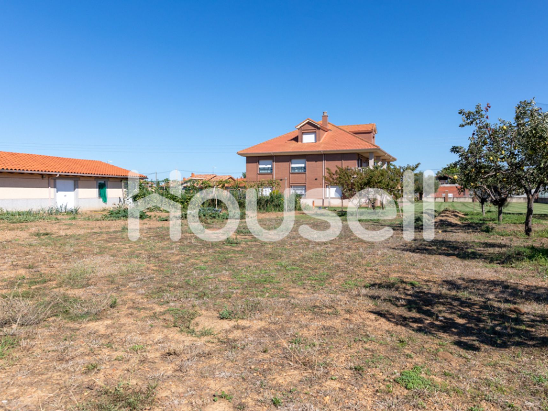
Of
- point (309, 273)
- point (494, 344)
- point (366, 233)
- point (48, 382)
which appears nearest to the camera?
point (48, 382)

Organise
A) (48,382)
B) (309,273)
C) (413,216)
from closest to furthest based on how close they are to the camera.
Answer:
(48,382) → (309,273) → (413,216)

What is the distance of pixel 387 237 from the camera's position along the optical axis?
12384 mm

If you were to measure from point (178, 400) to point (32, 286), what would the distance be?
4596 mm

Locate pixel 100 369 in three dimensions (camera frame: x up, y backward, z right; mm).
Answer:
(-1513, -3365, -1598)

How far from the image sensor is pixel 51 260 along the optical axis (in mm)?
8140

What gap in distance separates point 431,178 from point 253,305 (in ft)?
160

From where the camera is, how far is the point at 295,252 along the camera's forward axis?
9459 mm

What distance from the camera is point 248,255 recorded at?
357 inches

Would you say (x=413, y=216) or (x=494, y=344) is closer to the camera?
(x=494, y=344)

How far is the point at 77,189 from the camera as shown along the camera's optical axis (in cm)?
2506

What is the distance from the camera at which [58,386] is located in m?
3.06

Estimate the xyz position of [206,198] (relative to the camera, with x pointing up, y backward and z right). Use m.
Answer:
(0.35, -18.67, -3.46)

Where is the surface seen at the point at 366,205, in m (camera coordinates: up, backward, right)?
(0.00, -30.74, 7.92)

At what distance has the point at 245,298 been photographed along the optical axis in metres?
5.51

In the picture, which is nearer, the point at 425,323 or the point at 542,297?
the point at 425,323

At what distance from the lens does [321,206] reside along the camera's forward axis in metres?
33.9

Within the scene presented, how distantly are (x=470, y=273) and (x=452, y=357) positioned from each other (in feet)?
13.4

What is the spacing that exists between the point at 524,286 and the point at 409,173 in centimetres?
2219

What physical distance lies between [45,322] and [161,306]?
139 cm

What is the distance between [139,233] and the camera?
514 inches

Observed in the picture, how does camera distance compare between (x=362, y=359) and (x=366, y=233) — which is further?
(x=366, y=233)

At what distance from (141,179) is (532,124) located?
66.7ft
